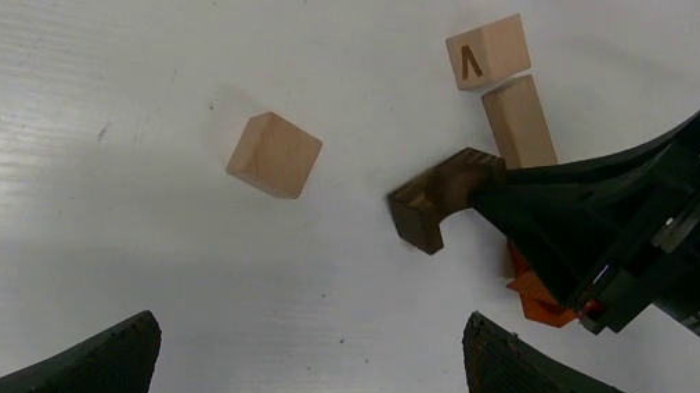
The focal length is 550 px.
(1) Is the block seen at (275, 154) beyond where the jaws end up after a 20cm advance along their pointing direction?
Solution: No.
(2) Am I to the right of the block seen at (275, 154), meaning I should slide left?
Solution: Yes.
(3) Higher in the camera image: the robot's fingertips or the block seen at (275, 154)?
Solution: The block seen at (275, 154).
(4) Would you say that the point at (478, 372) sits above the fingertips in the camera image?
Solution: No.
